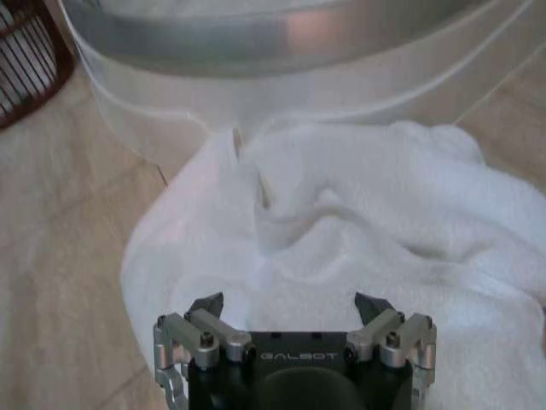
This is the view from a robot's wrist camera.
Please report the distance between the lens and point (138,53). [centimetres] 43.2
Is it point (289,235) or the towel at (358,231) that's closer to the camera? towel at (358,231)
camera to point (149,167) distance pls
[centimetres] 55.2
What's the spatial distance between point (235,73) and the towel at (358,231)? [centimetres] 24.6
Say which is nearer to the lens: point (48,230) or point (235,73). point (235,73)
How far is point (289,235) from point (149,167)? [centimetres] 35.6
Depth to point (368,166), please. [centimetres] 32.2
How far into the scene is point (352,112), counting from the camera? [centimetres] 40.5
